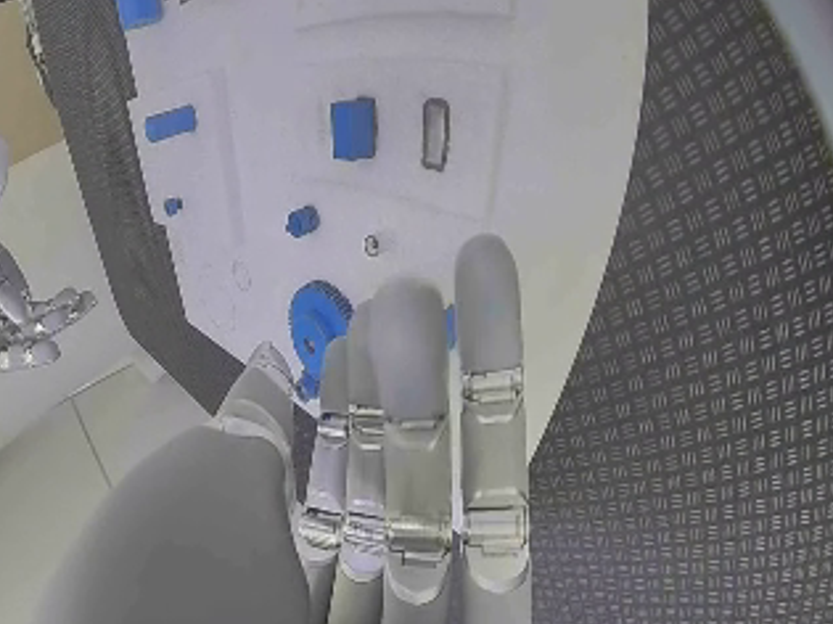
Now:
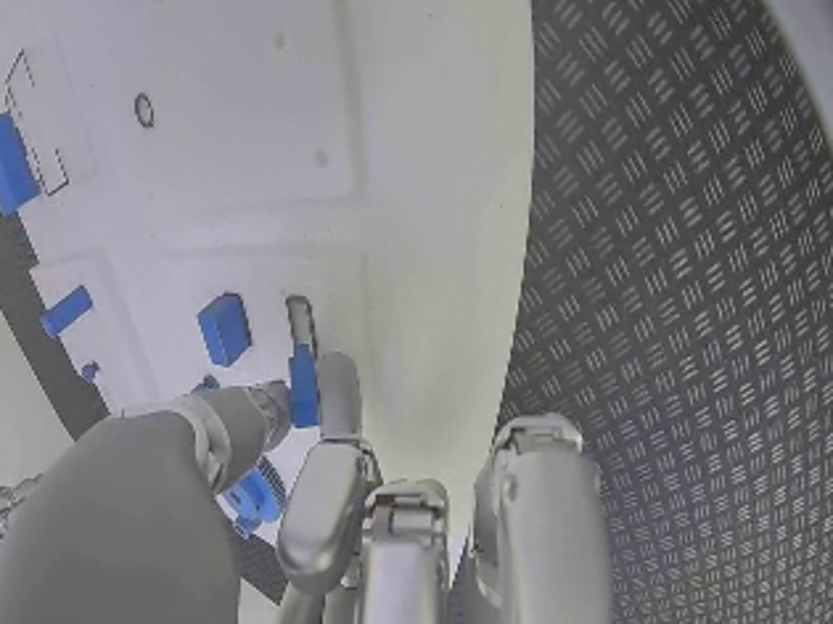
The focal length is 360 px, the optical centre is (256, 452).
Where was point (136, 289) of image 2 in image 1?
[252, 107]
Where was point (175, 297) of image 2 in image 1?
[298, 107]
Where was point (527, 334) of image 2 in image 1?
[640, 182]
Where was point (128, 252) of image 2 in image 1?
[254, 66]
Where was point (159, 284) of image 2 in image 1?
[282, 97]
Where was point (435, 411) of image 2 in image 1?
[550, 241]
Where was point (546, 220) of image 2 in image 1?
[660, 84]
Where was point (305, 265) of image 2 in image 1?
[448, 75]
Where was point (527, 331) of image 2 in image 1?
[640, 180]
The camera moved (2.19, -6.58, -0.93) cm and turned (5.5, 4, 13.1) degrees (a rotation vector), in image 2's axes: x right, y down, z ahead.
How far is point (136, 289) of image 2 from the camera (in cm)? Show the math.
Match in image 1: (252, 107)
Lens distortion: too large to triangulate
Depth by eye ~ 20.7 cm
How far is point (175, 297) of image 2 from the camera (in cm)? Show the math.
Match in image 1: (298, 107)
Lens distortion: too large to triangulate
Depth by eye ~ 18.4 cm
